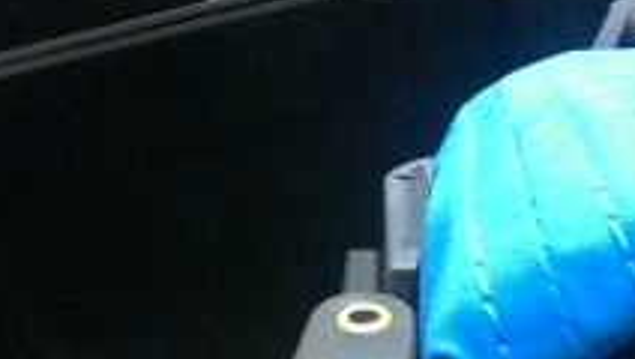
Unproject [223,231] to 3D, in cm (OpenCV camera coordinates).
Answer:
(-18.1, 10.4, 130.2)

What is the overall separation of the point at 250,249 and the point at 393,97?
0.414 meters

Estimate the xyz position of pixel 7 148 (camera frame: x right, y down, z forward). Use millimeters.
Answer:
(-572, -58, 1270)

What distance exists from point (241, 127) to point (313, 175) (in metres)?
0.162

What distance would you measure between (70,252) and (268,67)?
53.7cm

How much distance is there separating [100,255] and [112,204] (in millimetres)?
109

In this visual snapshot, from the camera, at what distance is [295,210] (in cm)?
128.2

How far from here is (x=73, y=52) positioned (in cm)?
99.9

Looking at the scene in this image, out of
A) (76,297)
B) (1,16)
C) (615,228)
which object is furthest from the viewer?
(76,297)

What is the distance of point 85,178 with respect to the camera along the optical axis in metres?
1.280

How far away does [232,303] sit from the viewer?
1.343m

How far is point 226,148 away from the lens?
4.125 feet

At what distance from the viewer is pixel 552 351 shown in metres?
0.063

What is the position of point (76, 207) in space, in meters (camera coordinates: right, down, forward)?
(-0.457, 0.055, 1.295)

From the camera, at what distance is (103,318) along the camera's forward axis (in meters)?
1.358

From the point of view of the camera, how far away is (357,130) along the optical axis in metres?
1.230

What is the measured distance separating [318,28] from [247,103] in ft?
0.630

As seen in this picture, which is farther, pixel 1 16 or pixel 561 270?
pixel 1 16

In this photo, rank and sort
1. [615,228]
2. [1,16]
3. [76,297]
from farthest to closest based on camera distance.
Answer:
[76,297]
[1,16]
[615,228]

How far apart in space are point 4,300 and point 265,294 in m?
0.512

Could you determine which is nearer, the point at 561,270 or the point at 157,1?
the point at 561,270

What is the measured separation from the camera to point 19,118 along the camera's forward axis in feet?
4.117

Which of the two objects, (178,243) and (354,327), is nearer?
(354,327)
